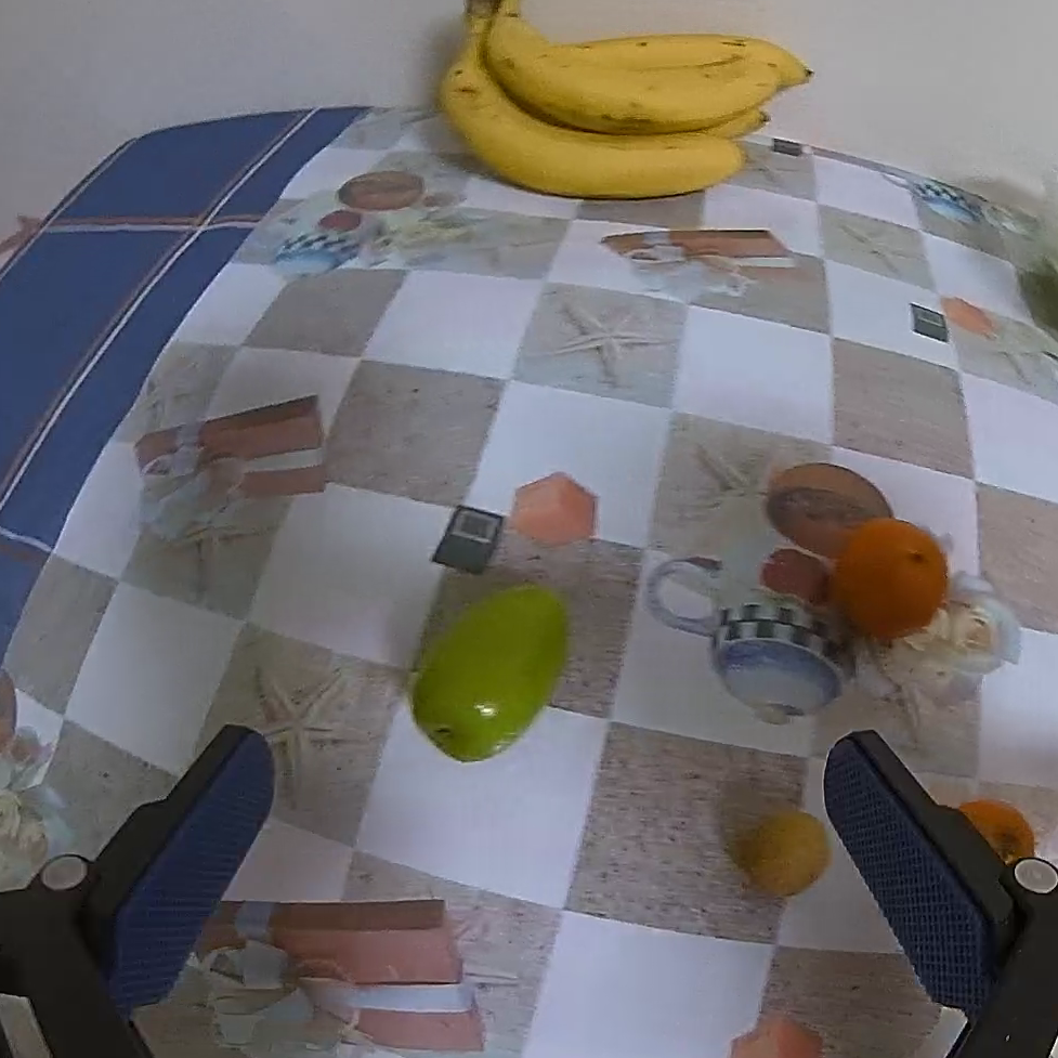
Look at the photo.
Going sideways from the left border of the picture to the green mango, would the path cross the small yellow fruit at <779, 849>'s horizontal position?
[A] no
[B] yes
Answer: A
If the green mango were pushed sideways until it fit snugly against the small yellow fruit at <779, 849>, which way would it travel in the photo, left or right?
[A] right
[B] left
Answer: A
If this photo were rotated 180 degrees, which would then sit nearer the bottom edge, the small yellow fruit at <779, 849> or the green mango?
[A] the green mango
[B] the small yellow fruit
Answer: A
